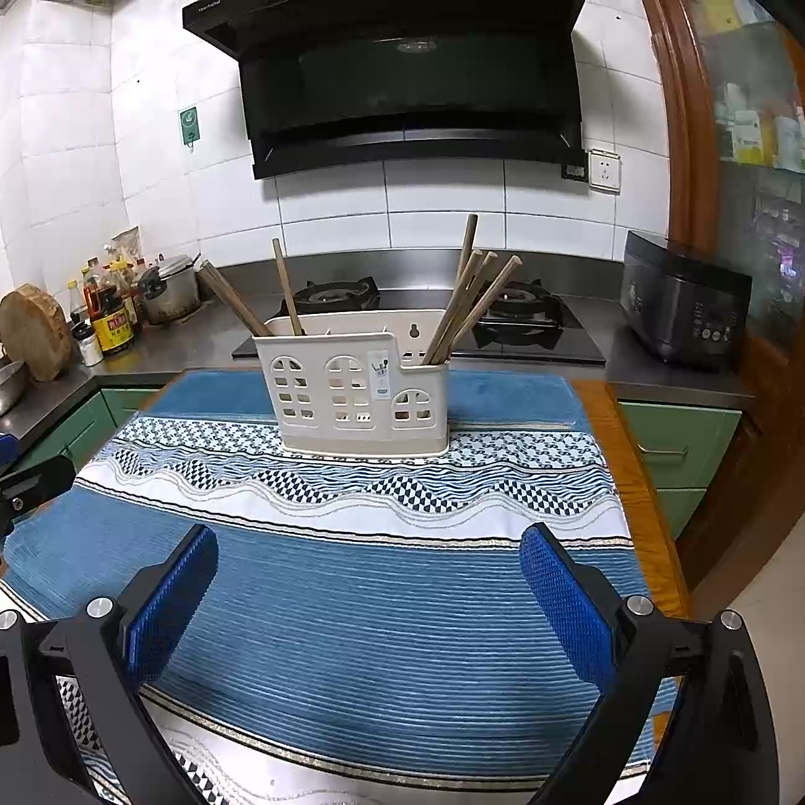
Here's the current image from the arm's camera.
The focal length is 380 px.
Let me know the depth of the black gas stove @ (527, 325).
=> 73.0 centimeters
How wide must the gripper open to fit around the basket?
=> 18.3 centimeters
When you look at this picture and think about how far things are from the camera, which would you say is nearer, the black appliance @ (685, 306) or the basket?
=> The basket
